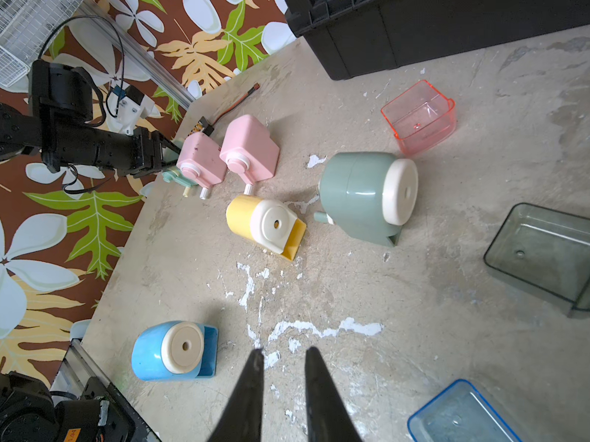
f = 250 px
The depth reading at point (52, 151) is 32.4 centimetres.
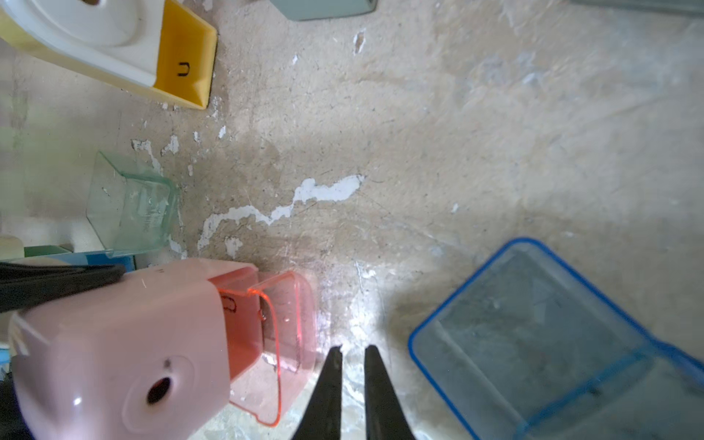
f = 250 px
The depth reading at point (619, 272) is 7.8 centimetres.
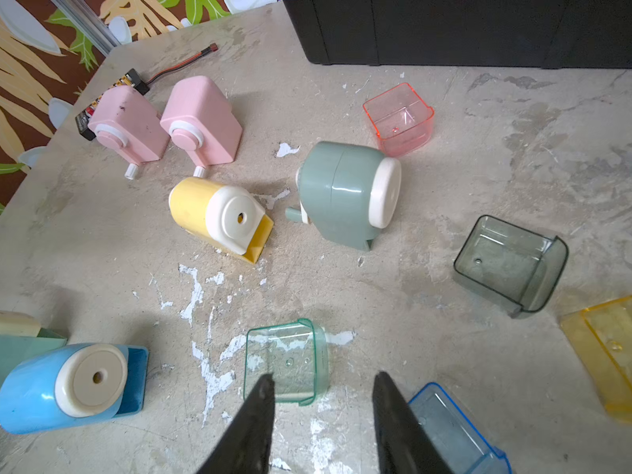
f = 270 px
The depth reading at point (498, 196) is 22.9 centimetres.
